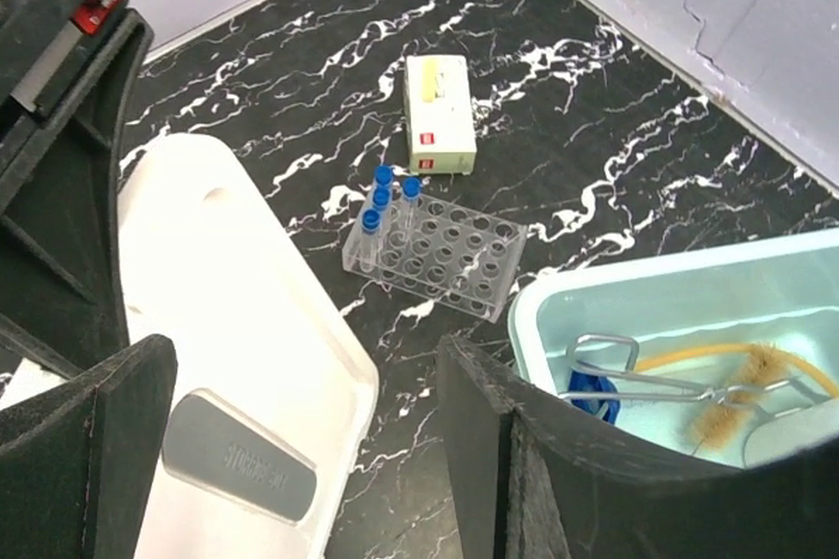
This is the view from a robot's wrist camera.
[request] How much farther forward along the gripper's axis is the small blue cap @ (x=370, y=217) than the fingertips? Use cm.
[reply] 23.4 cm
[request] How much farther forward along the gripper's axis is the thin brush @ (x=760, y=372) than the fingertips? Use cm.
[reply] 13.6 cm
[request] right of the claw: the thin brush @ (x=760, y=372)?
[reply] yes
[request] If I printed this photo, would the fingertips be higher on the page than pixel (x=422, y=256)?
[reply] no
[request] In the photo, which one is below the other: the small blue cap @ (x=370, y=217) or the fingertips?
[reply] the fingertips
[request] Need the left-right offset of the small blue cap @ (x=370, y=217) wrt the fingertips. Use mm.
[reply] 38 mm right
